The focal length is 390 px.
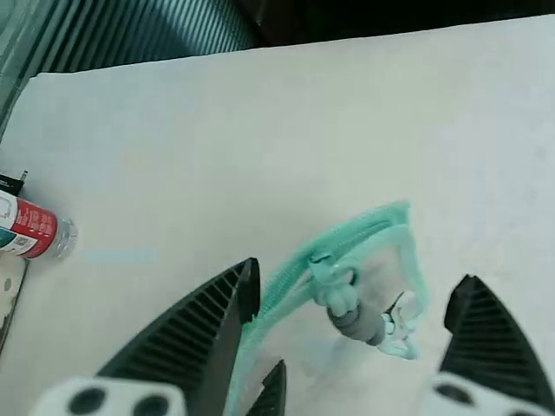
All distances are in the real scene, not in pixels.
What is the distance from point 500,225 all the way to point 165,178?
13.94 inches

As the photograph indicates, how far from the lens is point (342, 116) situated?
0.406 m

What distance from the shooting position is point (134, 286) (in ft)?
1.412

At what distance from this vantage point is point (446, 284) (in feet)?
1.061

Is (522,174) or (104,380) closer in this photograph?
(104,380)

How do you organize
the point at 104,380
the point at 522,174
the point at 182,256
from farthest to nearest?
the point at 182,256, the point at 522,174, the point at 104,380

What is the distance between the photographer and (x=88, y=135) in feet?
1.773

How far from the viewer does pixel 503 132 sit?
0.347 m

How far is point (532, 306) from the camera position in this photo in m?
0.299

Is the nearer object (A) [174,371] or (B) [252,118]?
(A) [174,371]

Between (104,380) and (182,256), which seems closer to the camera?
(104,380)

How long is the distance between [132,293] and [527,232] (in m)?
0.387

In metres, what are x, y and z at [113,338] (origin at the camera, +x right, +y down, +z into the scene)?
(-0.184, 0.139, 0.419)

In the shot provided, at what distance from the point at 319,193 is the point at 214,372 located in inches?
12.09

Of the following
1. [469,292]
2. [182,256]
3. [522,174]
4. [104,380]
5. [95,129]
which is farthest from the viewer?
[95,129]

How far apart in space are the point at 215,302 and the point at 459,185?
297 mm

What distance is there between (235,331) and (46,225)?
0.420 meters

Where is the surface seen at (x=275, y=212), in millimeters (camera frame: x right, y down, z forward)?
(-11, 5, 399)

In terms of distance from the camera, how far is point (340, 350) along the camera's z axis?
33.4 cm

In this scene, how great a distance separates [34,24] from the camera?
2.216ft

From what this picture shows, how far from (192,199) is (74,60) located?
498mm

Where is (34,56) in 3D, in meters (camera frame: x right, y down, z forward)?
(-0.437, -0.264, 0.679)

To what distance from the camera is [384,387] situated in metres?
0.315
